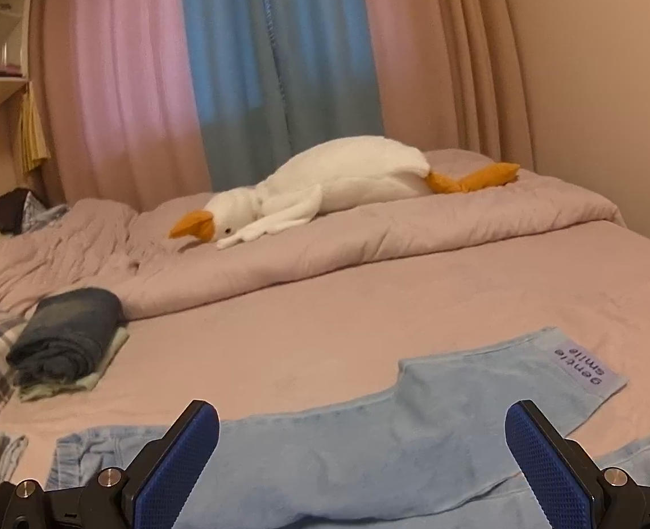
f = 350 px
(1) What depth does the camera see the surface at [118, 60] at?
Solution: 109.9 centimeters
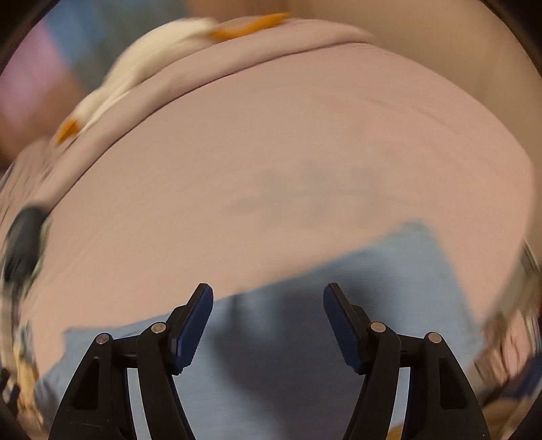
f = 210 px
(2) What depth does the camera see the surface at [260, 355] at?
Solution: 14.2 centimeters
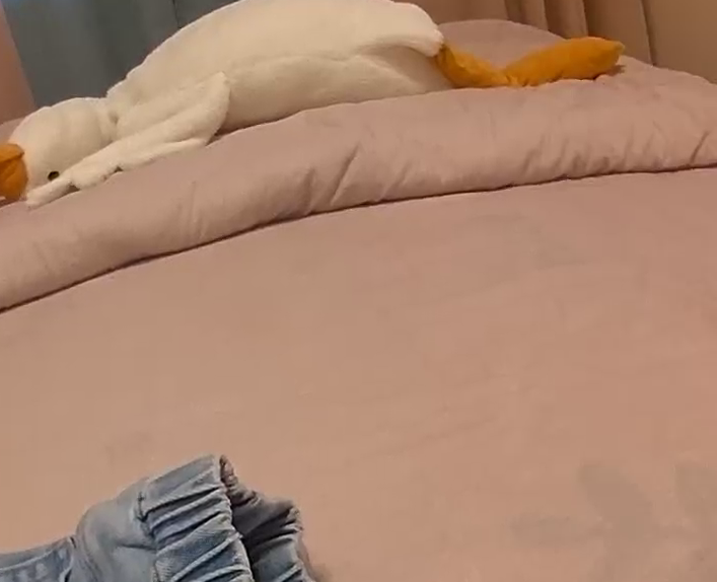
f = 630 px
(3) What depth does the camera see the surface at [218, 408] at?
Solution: 35.9 centimeters
